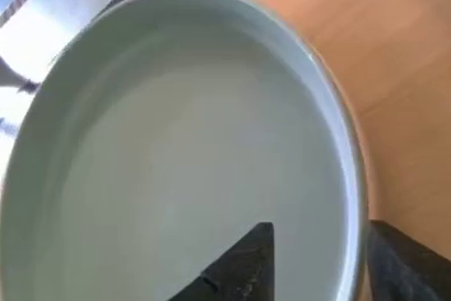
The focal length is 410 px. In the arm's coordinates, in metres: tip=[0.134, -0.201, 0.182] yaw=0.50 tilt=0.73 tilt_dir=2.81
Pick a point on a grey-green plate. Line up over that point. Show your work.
Grey-green plate: pixel (173, 157)
Where the gripper would land: (380, 237)
Gap right in the picture: about -0.093 m
Gap up in the picture: about 0.036 m
Picture right, in the arm's axes = (cos(yaw), sin(yaw)) = (cos(0.50), sin(0.50)) = (0.878, 0.479)
Picture up, in the arm's axes = (-sin(yaw), cos(yaw)) = (-0.479, 0.878)
Move = gap right * picture right + gap up * picture up = -0.093 * (0.878, 0.479) + 0.036 * (-0.479, 0.878) = (-0.099, -0.013) m
New position = tip + move = (0.134, -0.201) + (-0.099, -0.013) = (0.035, -0.214) m
Distance to move = sqrt((-0.099)^2 + (-0.013)^2) = 0.100 m
Lined up already (within 0.02 m)? 0.100 >= 0.02, so no
